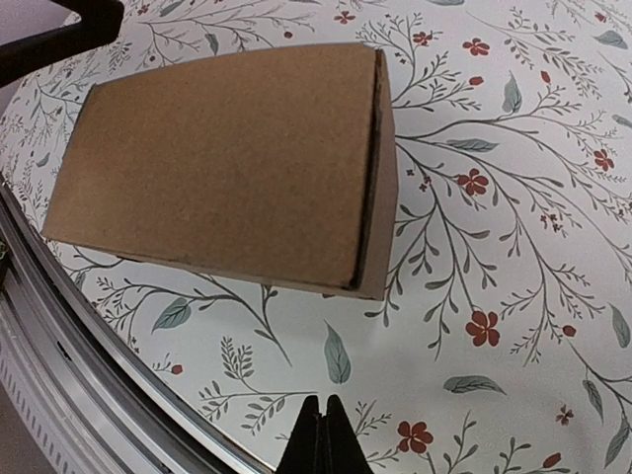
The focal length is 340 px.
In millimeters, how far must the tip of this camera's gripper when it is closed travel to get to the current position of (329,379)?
67

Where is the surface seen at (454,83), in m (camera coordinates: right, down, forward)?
(0.081, -0.090, 0.174)

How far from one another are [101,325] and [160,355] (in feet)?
0.197

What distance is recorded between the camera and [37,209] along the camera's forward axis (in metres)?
0.246

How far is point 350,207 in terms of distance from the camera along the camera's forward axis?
0.219ft

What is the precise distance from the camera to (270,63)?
0.263 feet

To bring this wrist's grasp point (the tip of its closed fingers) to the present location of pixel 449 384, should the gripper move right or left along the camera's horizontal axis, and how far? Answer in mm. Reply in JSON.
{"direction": "right", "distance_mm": 62}

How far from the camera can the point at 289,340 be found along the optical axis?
16.6 cm

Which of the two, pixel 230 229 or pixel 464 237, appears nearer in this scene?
pixel 230 229

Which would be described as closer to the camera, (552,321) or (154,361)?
(552,321)

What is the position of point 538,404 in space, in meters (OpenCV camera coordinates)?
(0.110, 0.084, 0.128)

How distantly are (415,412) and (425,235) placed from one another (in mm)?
88

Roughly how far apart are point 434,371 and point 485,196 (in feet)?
0.300

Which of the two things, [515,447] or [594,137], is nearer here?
[515,447]

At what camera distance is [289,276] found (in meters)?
0.066

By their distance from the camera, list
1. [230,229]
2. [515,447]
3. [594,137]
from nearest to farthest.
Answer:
[230,229] → [515,447] → [594,137]

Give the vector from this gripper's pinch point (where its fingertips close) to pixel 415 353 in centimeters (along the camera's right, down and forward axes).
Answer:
(4.6, 0.4, 5.7)

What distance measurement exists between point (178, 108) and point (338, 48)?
4.7 centimetres

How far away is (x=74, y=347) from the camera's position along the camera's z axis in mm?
202

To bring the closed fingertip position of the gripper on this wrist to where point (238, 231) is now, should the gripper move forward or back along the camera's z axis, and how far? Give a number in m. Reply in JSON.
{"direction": "back", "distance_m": 0.022}

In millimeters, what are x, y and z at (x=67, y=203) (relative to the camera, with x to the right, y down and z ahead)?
(-82, -10, 90)

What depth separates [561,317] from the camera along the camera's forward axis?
135 millimetres

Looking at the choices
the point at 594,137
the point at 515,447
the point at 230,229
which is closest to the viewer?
the point at 230,229

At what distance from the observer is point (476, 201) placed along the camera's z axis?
158 mm

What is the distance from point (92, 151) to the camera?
3.61 inches

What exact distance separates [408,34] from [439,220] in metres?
0.128

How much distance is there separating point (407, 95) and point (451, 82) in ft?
0.096
